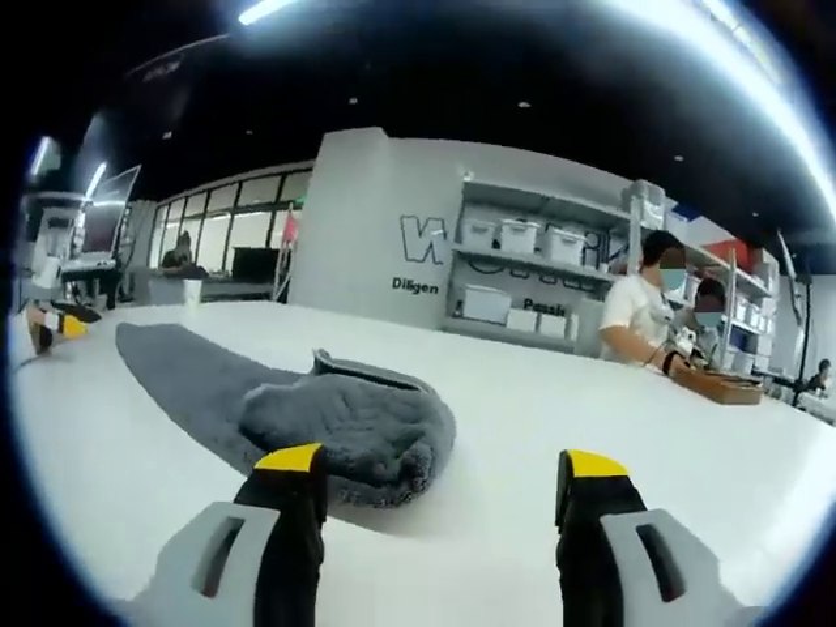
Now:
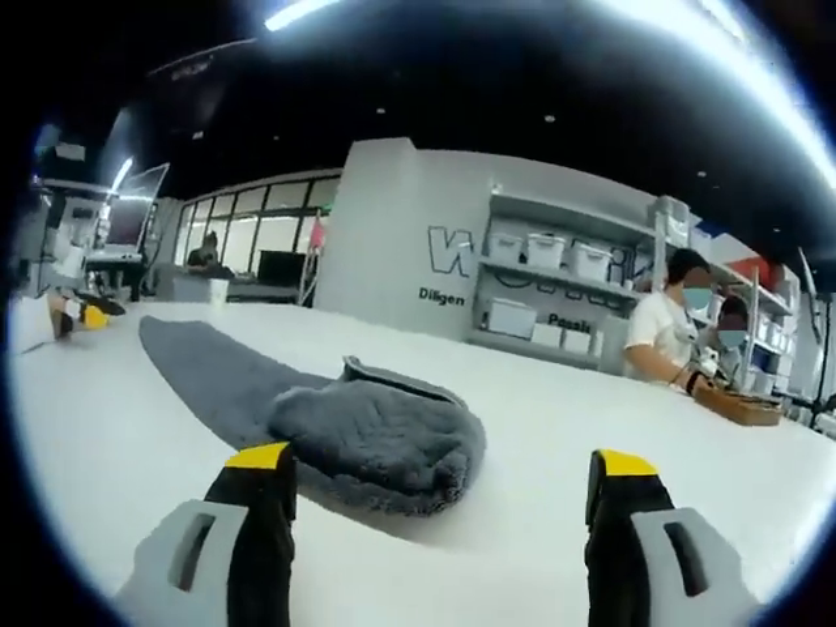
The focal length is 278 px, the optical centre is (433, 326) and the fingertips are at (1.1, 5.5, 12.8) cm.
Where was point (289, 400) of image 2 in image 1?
[258, 397]
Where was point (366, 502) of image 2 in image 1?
[336, 495]
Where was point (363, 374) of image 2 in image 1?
[332, 367]
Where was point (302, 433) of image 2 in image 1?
[271, 430]
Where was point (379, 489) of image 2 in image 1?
[348, 482]
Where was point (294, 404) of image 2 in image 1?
[263, 401]
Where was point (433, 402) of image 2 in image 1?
[400, 392]
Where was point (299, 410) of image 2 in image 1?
[268, 408]
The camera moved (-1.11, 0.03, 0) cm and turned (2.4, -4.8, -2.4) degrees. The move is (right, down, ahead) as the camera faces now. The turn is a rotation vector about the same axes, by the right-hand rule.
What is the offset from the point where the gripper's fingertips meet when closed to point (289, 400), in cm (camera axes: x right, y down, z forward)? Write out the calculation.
Match in image 1: (258, 397)
Lens distortion: too large to triangulate
Depth ≈ 18.4 cm
Right of the camera ≈ -10.9 cm
Down from the camera ≈ 5.6 cm
From the fingertips = (right, down, depth) − fingertips = (-10.9, 5.6, 18.4) − (1.1, 5.5, 12.8) = (-12.0, 0.1, 5.6) cm
Between the fingers? no
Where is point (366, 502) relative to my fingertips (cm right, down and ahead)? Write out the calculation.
Match in image 1: (336, 495)
Lens distortion: too large to triangulate
Depth ≈ 13.9 cm
Right of the camera ≈ -4.0 cm
Down from the camera ≈ 10.6 cm
From the fingertips = (right, down, depth) − fingertips = (-4.0, 10.6, 13.9) − (1.1, 5.5, 12.8) = (-5.1, 5.1, 1.1) cm
Between the fingers? no
